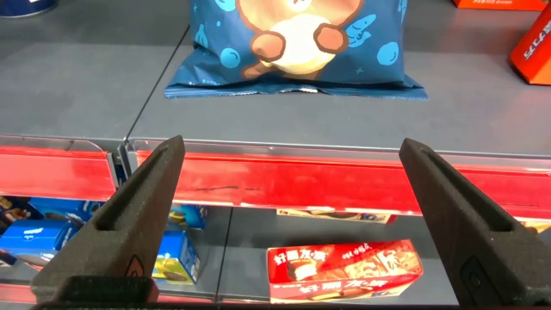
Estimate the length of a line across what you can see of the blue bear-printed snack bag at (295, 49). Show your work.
Real size ~ 15.6 cm
Opposite edges: (195, 49), (402, 49)
Size in the image = 402 - 195 = 207 px
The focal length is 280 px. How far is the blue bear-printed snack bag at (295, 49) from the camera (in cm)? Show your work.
Depth = focal length * real size / size in the image = 280 * 15.6 / 207 = 21.1 cm
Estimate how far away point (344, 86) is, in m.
0.24
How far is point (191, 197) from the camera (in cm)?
21.2
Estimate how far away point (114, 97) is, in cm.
23.7
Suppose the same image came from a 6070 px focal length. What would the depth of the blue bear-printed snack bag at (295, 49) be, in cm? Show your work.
Depth = focal length * real size / size in the image = 6070 * 15.6 / 207 = 457.4 cm
